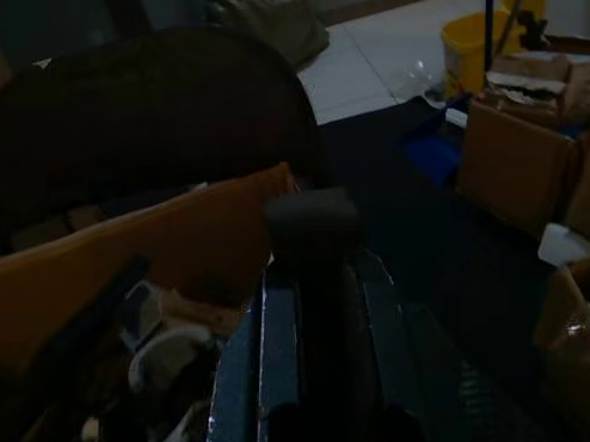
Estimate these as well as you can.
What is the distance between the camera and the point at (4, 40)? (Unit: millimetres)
675 millimetres
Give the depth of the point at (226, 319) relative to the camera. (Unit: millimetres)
423 millimetres
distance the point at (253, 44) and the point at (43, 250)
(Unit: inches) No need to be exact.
12 inches
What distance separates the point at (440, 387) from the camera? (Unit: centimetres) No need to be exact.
7 centimetres
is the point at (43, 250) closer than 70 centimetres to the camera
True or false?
true
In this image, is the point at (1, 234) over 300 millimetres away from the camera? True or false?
true
